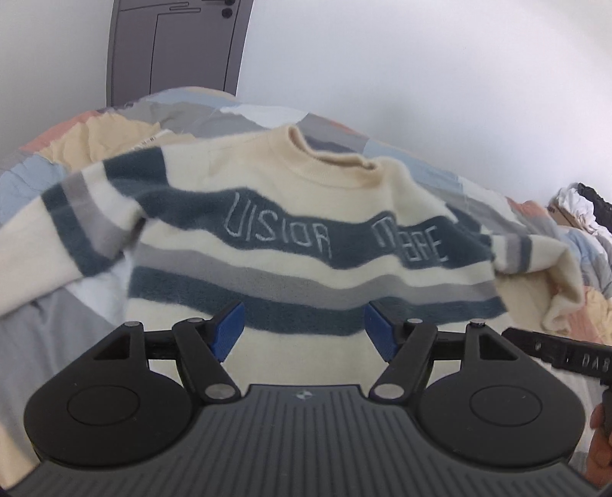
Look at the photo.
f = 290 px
Please compare point (x=203, y=173) and point (x=316, y=286) and say which is nearer to the camera.

Point (x=316, y=286).

From where the camera sits, does point (x=198, y=243) lie nearer than point (x=296, y=470)? Reply YES or NO.

NO.

Check whether the distance from the camera to point (x=227, y=69) is below 47 centimetres. Reply YES or NO.

NO.

What's the camera's distance to point (x=361, y=260)?

30.3 centimetres.

Looking at this photo, what's the depth of point (x=474, y=56)?

76.8 centimetres.

Kindly provide the distance between point (x=198, y=243) and point (x=203, y=173).

17.2 centimetres.

